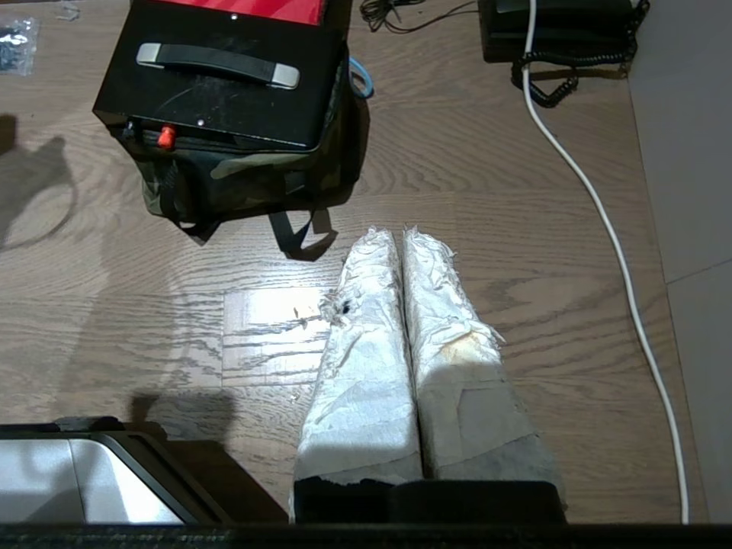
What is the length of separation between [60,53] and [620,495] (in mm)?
1048

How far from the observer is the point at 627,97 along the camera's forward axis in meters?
0.73

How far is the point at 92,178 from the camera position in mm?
723

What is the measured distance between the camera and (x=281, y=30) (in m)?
0.59

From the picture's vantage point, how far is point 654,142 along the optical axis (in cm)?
67.9

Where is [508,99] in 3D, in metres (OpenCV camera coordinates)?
(0.215, -0.265, 0.740)

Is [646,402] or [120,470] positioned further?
[646,402]

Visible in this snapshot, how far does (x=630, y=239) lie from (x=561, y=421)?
0.891 feet

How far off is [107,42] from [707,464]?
3.475 ft

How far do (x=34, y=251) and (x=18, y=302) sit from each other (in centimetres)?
7.7

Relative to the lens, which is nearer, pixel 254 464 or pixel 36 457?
pixel 36 457

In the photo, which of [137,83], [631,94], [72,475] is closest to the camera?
[72,475]

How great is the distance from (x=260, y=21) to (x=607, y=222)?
53.2 centimetres

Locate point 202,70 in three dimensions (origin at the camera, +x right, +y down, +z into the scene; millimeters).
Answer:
(-195, -244, 578)

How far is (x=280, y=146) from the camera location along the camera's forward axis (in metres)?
0.57

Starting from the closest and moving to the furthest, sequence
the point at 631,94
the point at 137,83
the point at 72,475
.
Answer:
the point at 72,475 < the point at 137,83 < the point at 631,94

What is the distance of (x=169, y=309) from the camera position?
26.54 inches

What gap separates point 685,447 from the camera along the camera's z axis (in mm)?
626

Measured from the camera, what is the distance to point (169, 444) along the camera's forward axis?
0.64 m

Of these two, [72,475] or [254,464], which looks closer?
[72,475]

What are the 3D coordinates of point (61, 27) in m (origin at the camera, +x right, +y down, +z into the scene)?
(-0.501, -0.407, 0.786)

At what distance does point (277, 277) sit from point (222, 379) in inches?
6.13

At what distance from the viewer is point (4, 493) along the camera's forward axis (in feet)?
1.24
